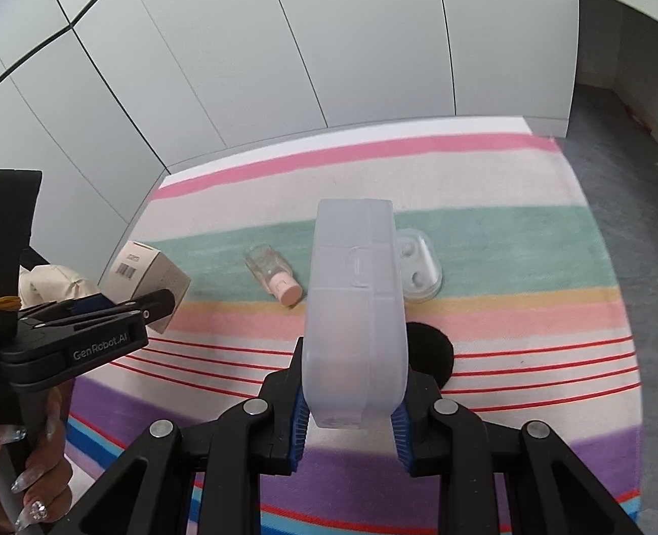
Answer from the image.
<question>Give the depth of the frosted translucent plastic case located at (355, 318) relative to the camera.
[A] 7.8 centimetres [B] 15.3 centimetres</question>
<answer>[A]</answer>
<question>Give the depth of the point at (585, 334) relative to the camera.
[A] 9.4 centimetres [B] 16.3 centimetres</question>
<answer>[B]</answer>
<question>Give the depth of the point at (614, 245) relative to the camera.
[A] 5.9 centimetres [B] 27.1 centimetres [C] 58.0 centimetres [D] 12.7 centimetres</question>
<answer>[C]</answer>
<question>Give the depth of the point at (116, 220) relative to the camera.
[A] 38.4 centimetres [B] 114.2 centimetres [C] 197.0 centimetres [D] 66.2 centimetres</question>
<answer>[B]</answer>
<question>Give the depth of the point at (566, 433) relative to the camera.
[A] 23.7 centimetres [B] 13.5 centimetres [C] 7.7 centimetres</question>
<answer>[B]</answer>
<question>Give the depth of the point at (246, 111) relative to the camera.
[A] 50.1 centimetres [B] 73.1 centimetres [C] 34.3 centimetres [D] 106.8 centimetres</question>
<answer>[D]</answer>
